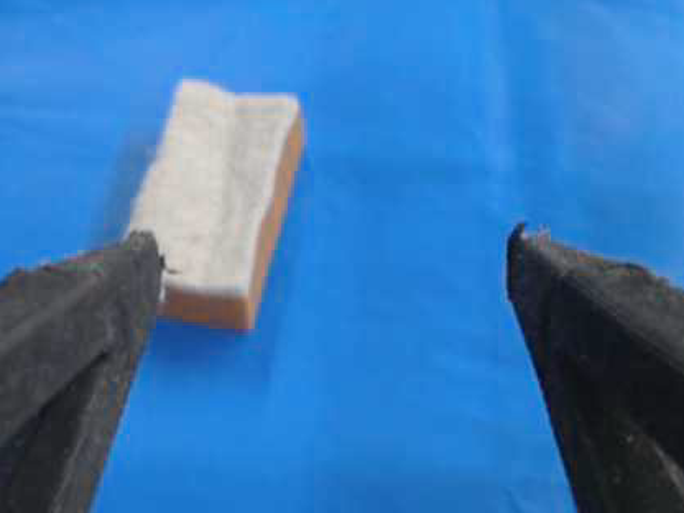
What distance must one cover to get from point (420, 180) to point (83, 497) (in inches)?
13.96

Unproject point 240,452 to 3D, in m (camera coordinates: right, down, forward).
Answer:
(-0.038, 0.074, 0.396)

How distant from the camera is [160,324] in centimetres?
42.7

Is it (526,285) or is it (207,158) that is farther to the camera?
(207,158)

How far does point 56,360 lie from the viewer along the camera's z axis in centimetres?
12.2

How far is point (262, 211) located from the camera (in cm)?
41.8

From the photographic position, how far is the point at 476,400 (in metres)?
0.414

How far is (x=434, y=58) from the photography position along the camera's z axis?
0.522m

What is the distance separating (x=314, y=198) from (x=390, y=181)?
0.118 ft

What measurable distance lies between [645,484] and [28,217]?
14.55 inches

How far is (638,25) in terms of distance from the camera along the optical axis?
0.544 meters

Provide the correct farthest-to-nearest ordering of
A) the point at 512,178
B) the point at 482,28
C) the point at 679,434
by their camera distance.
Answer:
1. the point at 482,28
2. the point at 512,178
3. the point at 679,434

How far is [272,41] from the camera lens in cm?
52.2

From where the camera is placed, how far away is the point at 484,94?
509 mm

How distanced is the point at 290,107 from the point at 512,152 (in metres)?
0.112

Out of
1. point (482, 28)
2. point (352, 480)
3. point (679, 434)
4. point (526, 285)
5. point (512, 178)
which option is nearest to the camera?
point (679, 434)

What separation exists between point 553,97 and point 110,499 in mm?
281

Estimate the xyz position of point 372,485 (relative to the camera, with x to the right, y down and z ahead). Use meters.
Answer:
(0.011, 0.085, 0.392)

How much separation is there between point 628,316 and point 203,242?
0.991ft

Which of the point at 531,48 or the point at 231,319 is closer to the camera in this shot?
the point at 231,319

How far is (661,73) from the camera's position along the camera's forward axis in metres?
0.524

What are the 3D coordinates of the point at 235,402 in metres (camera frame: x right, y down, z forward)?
(-0.041, 0.057, 0.410)

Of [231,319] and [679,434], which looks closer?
[679,434]
